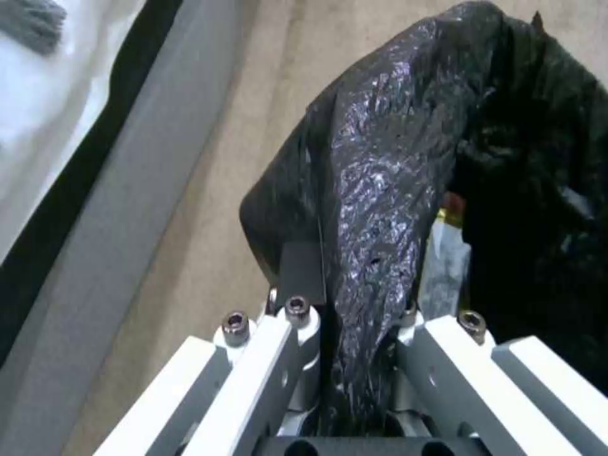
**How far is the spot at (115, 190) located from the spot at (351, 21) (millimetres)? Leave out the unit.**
713

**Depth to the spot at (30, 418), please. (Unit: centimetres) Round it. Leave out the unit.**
40

